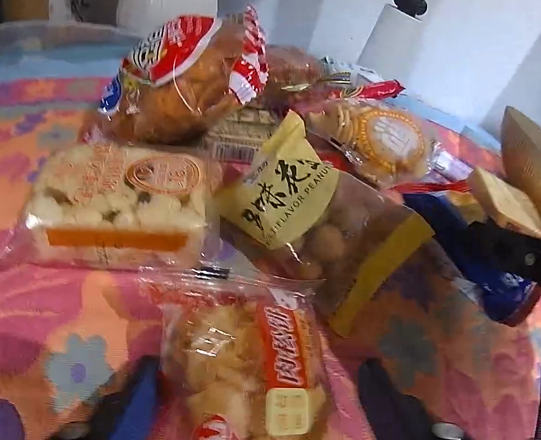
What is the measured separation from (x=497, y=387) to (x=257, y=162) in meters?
0.184

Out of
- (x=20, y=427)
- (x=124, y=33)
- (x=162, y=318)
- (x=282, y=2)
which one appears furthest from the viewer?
(x=282, y=2)

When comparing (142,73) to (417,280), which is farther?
(417,280)

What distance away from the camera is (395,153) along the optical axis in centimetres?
20.1

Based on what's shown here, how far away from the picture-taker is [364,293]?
0.484 ft

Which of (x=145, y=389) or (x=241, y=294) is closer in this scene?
(x=145, y=389)

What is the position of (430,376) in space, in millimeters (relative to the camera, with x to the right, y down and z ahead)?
(80, 73, 141)

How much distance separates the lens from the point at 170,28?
0.155 m

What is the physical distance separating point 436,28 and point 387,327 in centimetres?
40.1

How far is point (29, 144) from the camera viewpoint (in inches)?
6.67

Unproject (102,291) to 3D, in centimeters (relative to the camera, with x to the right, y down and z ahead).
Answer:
(-6.9, 2.8, 12.6)

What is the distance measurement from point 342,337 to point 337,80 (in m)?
0.185

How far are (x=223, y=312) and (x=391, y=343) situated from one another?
89 mm

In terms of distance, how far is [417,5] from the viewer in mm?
275

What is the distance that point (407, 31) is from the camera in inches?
11.43

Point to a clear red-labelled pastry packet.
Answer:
(247, 381)

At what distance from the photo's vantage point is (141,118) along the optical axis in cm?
16.3

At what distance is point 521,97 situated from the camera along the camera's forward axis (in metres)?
0.428
